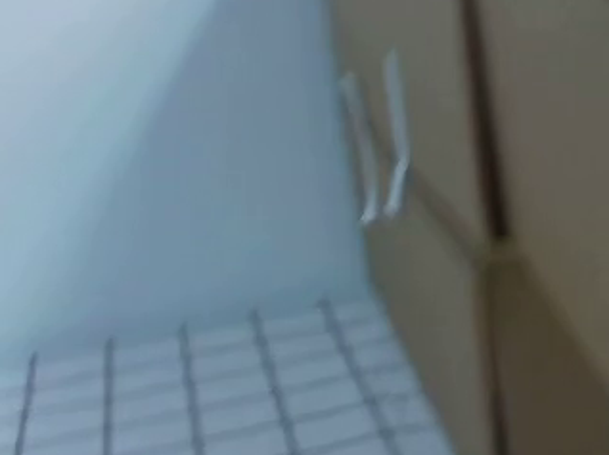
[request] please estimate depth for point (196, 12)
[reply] 64.7 centimetres
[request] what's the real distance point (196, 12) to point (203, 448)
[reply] 23.6 centimetres
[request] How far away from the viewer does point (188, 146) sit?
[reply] 67.7 centimetres
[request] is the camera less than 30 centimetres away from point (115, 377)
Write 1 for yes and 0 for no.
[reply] 0
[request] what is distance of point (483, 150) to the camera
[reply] 38.5 centimetres
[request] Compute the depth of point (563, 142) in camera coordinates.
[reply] 30.6 centimetres
